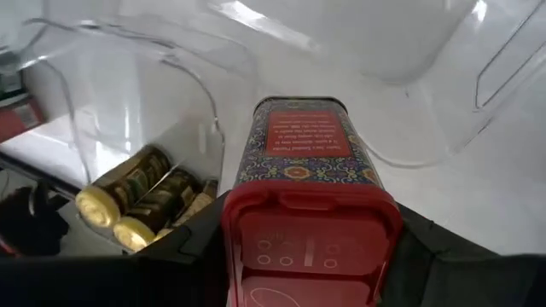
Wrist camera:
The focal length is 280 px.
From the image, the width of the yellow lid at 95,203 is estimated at 5 cm.
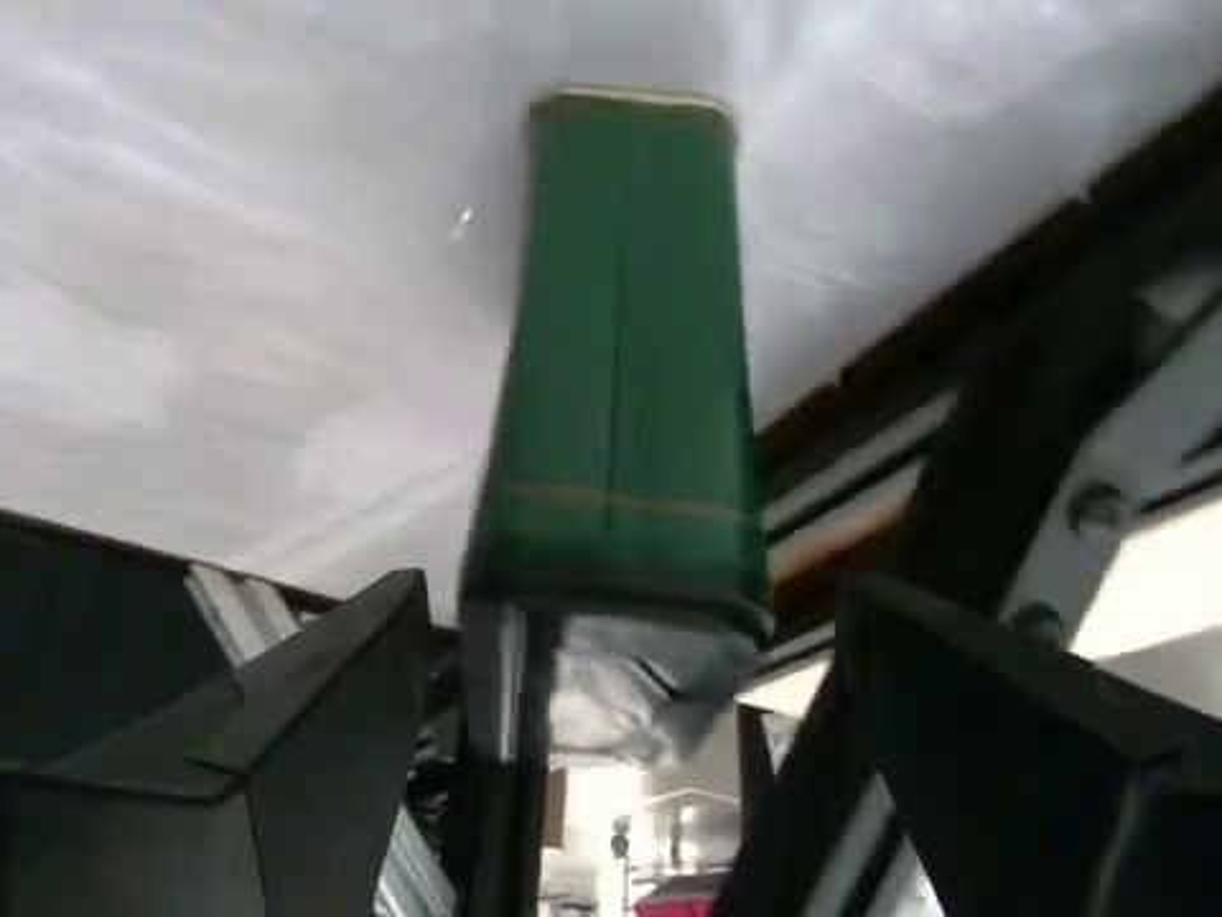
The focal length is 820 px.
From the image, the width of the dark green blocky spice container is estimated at 3 cm.
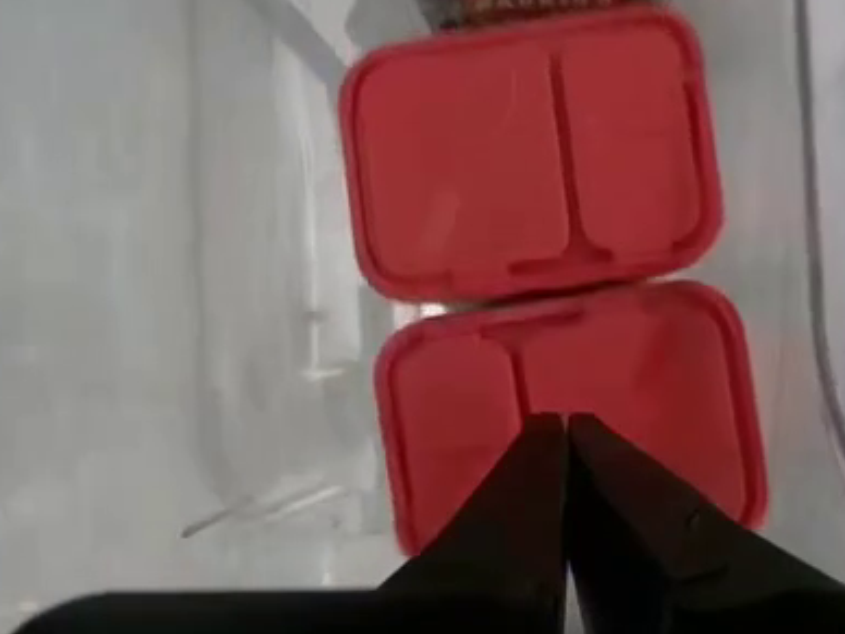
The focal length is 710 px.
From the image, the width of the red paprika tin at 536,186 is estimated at 5 cm.
